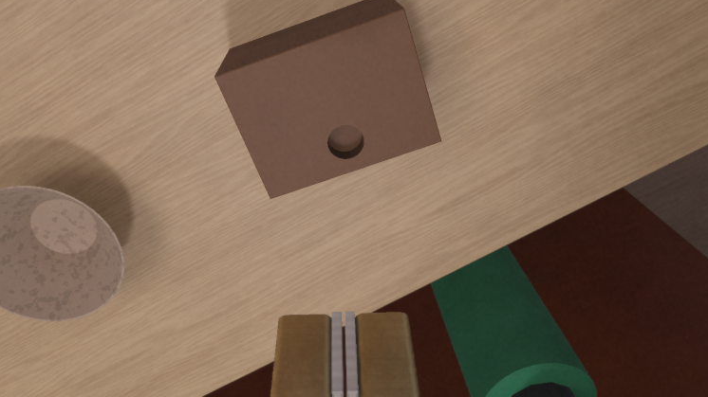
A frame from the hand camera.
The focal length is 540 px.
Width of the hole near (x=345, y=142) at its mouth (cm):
1.8
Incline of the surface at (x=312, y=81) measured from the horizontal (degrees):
0
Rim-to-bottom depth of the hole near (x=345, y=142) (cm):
0.9
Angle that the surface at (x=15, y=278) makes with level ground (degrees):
54
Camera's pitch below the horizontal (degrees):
62
